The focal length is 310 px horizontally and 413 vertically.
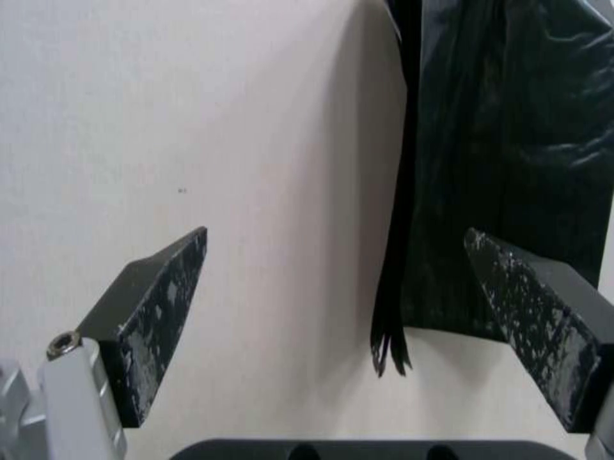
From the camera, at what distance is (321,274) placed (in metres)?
0.36

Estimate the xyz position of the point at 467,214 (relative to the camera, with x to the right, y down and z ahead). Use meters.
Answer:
(0.175, -0.013, 0.341)

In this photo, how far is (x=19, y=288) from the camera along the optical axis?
30.8 centimetres

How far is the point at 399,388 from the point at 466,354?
10.0cm

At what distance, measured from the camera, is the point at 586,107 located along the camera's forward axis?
295 mm

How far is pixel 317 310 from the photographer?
1.220 ft

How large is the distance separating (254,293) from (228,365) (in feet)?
0.24

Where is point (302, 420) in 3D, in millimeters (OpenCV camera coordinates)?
(-7, 180, 393)

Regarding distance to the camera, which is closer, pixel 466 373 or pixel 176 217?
pixel 176 217

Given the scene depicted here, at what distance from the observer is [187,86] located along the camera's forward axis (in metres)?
0.30

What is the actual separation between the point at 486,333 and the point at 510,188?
132 mm

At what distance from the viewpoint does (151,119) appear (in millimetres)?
304

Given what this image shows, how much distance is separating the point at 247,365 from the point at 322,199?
0.17 metres

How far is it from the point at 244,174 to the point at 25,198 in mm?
207

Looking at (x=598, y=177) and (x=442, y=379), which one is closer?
(x=598, y=177)

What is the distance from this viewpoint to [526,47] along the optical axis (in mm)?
292

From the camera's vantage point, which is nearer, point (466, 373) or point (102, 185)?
point (102, 185)

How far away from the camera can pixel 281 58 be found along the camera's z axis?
0.31m

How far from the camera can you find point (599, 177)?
0.992 feet

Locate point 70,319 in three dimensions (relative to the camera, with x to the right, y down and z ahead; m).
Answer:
(-0.247, 0.070, 0.321)

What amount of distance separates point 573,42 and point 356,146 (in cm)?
21.2
